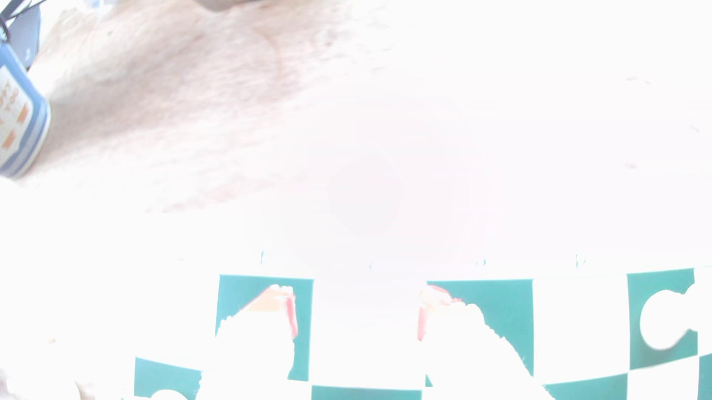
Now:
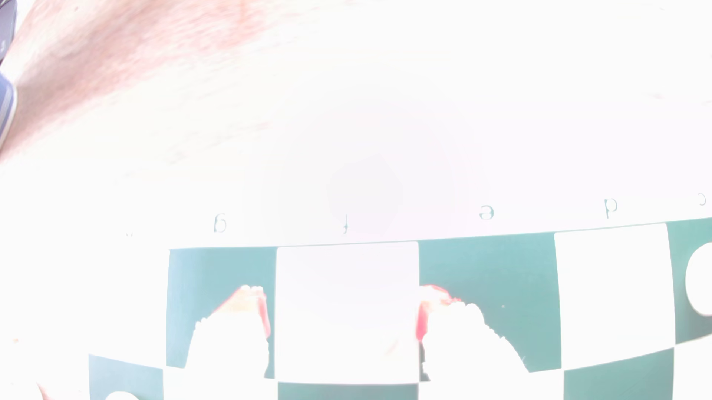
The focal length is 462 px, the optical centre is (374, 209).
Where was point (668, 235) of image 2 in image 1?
[627, 285]
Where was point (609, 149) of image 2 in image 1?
[583, 212]
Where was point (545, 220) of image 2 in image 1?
[525, 269]
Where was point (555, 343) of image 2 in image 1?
[527, 365]
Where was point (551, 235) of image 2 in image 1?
[529, 281]
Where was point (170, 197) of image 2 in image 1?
[216, 230]
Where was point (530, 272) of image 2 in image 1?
[510, 309]
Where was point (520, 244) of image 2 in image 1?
[504, 287]
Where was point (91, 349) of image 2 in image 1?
[133, 355]
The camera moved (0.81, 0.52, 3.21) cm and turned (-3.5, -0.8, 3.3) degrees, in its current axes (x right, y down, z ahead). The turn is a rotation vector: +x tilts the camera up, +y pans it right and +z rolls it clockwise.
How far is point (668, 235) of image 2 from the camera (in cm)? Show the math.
In image 1: (627, 285)
Lens distortion: too large to triangulate
Estimated depth ≈ 10.8 cm
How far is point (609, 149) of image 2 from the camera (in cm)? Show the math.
In image 1: (583, 212)
Lens distortion: too large to triangulate
Estimated depth ≈ 11.9 cm
